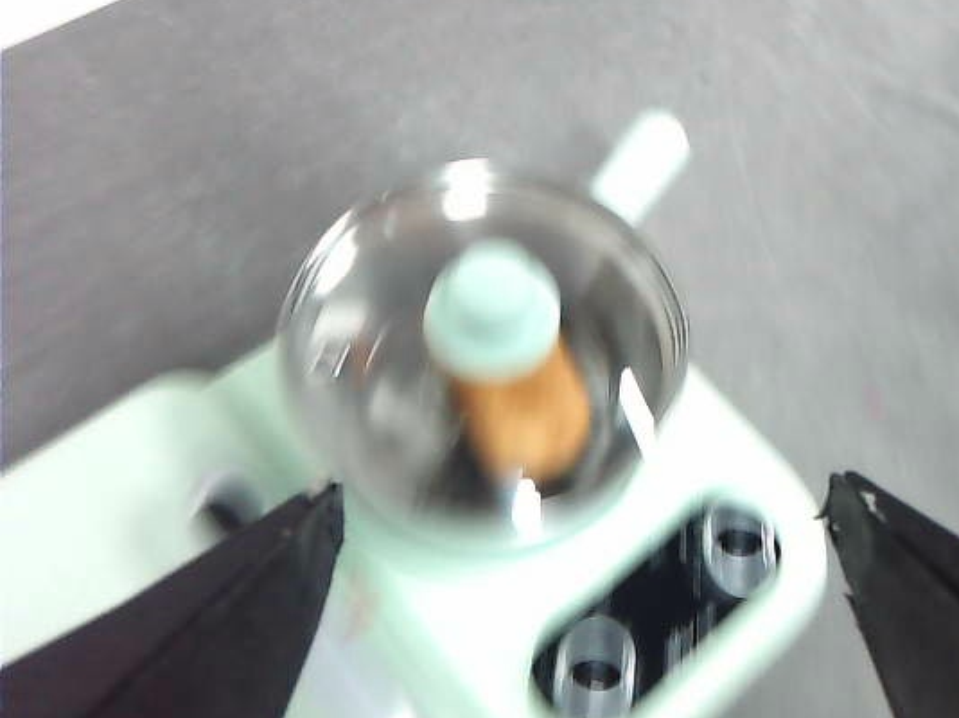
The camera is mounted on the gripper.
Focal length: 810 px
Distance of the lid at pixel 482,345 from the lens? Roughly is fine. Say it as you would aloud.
two hundred eighty-nine millimetres
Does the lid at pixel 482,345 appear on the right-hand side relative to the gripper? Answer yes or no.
no
